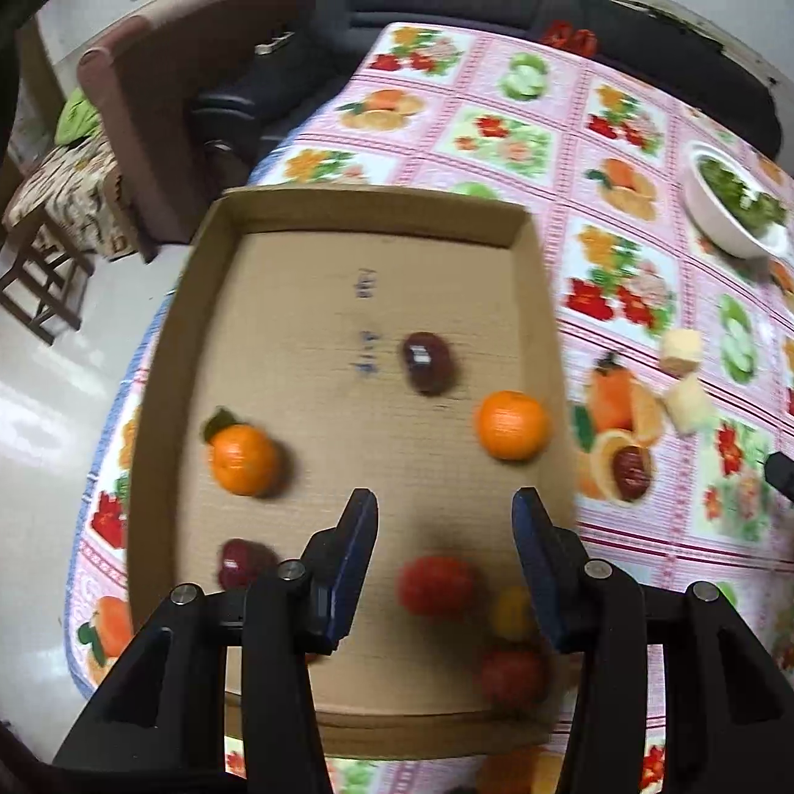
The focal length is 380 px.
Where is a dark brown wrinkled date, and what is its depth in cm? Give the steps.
Location: (426, 354)
Endpoints: (407, 370), (451, 355)
Span in pixels = √((451 - 407)² + (370 - 355)²) = 46 px
Physical span ≈ 2.4 cm
Distance from the camera = focal length × physical span / span in pixels = 380 × 2.4 / 46 = 19.8 cm
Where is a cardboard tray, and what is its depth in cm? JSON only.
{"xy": [304, 287], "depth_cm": 21.2}
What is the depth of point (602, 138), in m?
0.30
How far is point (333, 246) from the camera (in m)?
0.23
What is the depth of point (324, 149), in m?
0.26
